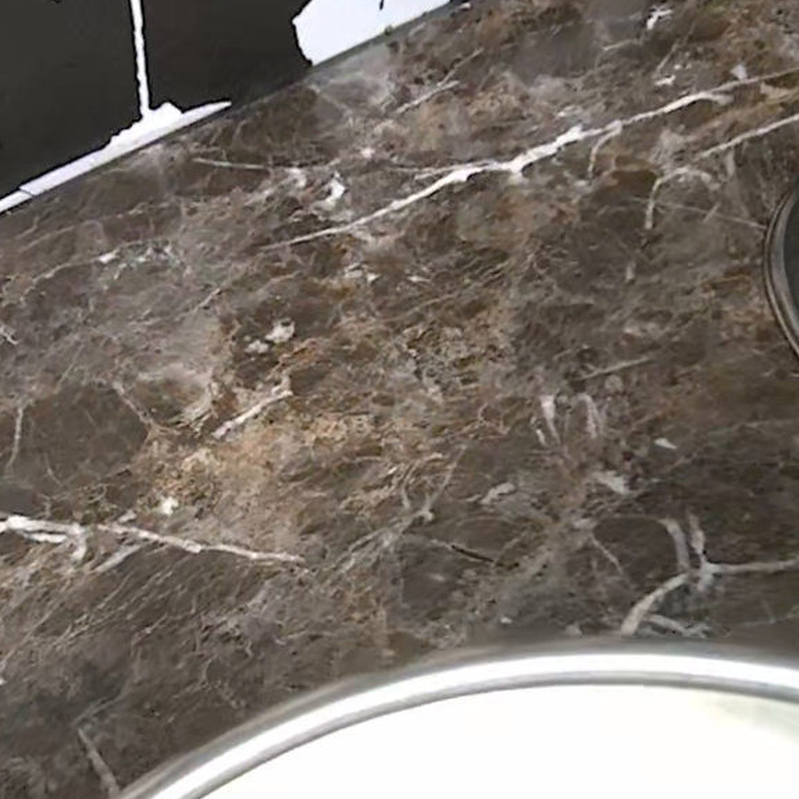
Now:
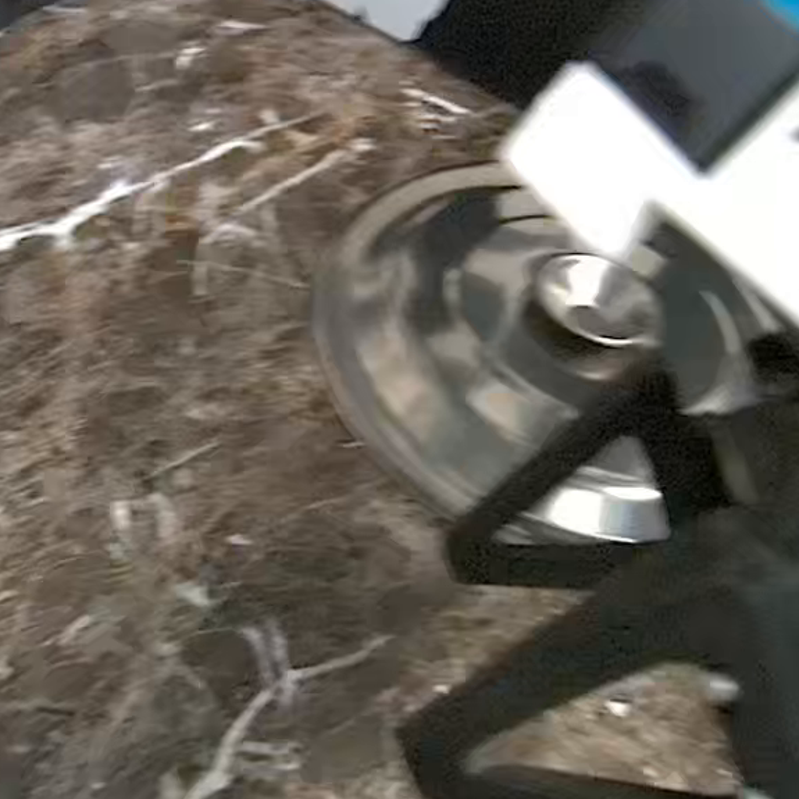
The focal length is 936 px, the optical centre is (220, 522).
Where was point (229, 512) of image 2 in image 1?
[658, 418]
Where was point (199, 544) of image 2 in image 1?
[624, 441]
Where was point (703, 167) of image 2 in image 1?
out of view
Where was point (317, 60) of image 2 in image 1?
out of view
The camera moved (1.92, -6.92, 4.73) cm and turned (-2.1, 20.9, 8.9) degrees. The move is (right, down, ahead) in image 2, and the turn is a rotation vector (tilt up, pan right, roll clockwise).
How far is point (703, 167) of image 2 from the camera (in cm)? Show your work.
Match in image 1: out of view, so can't triangulate
Depth by eye: about 16.5 cm
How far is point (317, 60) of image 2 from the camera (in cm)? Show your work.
Match in image 1: out of view, so can't triangulate
Depth by eye: about 58.7 cm
